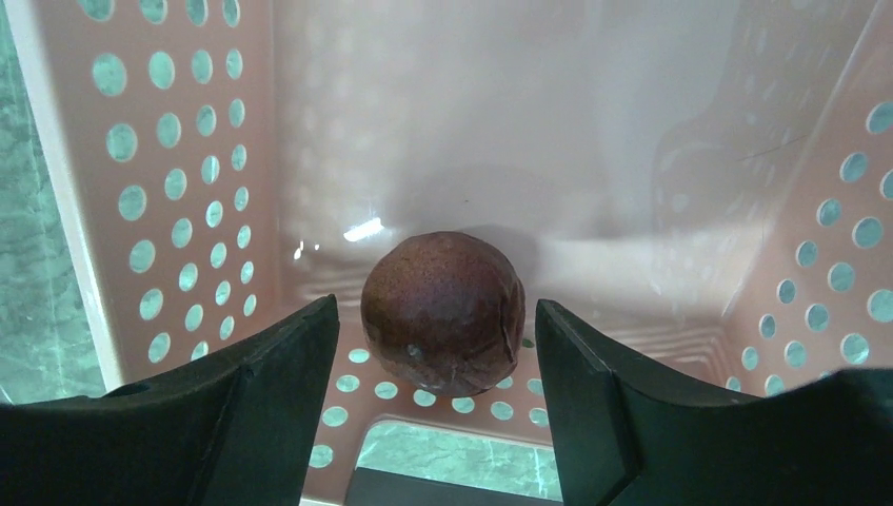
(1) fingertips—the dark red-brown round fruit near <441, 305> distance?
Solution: 6 mm
